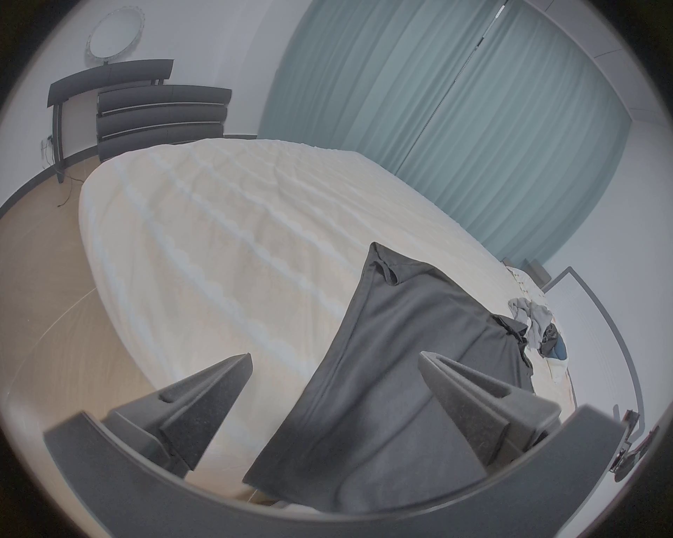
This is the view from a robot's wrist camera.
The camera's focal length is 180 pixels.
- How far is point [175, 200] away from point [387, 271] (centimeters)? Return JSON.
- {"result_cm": 33.4}
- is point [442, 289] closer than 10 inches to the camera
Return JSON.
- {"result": false}
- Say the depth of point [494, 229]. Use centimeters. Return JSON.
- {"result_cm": 125.7}
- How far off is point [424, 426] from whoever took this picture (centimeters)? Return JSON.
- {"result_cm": 13.9}
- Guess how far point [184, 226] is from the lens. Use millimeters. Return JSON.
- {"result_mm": 175}
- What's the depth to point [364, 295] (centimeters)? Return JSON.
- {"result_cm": 23.1}
